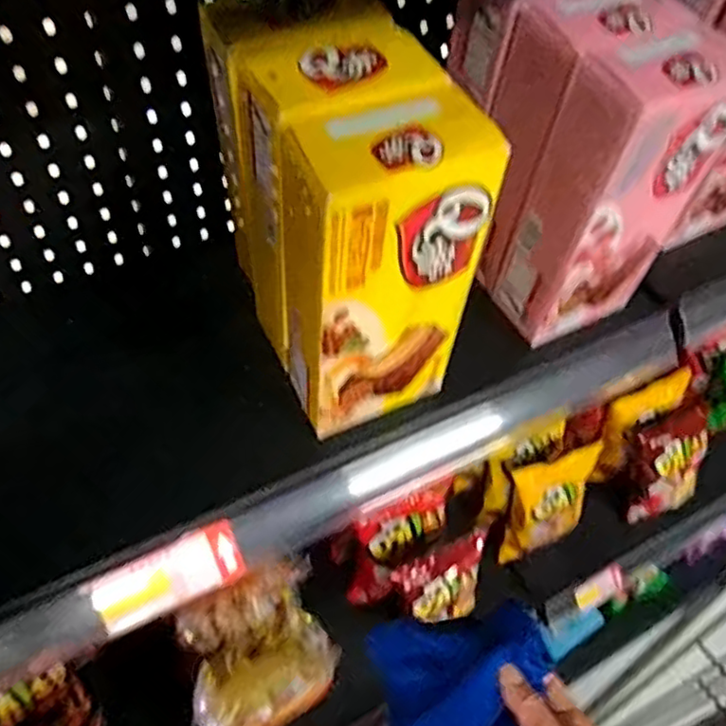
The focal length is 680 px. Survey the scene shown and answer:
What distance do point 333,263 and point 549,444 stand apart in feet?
2.537

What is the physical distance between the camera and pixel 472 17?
484mm

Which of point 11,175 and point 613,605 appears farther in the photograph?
point 613,605

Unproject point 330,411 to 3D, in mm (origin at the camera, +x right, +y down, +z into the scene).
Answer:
(-23, 35, 482)

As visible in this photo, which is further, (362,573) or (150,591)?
(362,573)

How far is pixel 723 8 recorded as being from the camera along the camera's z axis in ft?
1.645

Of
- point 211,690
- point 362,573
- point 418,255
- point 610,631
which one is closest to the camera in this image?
point 418,255

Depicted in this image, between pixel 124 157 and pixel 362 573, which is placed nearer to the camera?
pixel 124 157

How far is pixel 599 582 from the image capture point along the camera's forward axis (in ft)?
3.524

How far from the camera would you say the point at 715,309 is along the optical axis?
626 mm

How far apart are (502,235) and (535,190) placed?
2.47 inches

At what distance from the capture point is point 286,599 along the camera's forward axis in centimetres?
86.9

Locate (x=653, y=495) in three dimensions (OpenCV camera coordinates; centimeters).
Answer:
(45.7, 20.8, 106.7)

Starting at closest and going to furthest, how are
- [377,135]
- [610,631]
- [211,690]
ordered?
[377,135]
[211,690]
[610,631]

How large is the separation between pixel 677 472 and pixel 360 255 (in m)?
0.878

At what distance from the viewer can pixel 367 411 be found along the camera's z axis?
0.502 metres

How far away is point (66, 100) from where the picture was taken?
45.8 cm

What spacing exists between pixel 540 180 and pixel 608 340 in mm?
181

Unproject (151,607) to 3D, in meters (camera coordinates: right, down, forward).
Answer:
(-0.139, 0.161, 0.447)

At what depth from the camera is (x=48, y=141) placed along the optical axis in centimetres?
47.2

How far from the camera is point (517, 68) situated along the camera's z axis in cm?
46.3

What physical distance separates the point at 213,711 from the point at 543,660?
0.428m

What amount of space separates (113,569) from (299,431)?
0.311m
